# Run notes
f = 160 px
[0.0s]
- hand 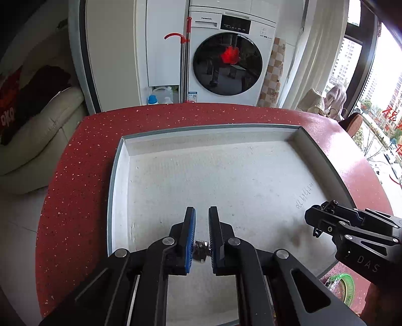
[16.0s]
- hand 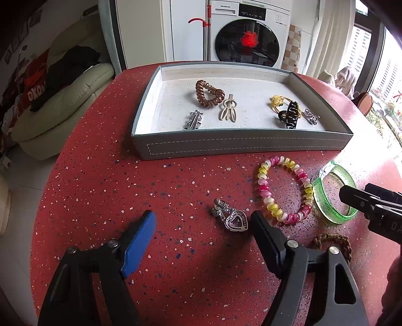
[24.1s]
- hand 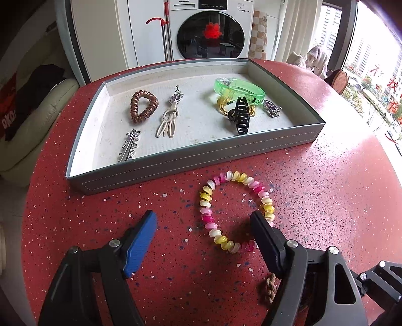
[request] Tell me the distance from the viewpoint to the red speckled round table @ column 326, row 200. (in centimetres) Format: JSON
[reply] {"result_cm": 13}
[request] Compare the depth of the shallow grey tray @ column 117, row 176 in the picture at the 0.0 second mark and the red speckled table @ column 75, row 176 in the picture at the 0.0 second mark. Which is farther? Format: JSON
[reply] {"result": "red speckled table"}
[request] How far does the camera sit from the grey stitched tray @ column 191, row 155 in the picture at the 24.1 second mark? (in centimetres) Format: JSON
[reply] {"result_cm": 13}
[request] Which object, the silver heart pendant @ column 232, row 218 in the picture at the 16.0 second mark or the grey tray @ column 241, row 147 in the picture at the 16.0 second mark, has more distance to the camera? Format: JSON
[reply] {"result": "grey tray"}
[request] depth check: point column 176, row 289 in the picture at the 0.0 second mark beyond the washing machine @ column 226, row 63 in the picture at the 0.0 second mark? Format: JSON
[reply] {"result": false}
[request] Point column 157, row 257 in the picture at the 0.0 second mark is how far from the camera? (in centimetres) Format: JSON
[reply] {"result_cm": 6}
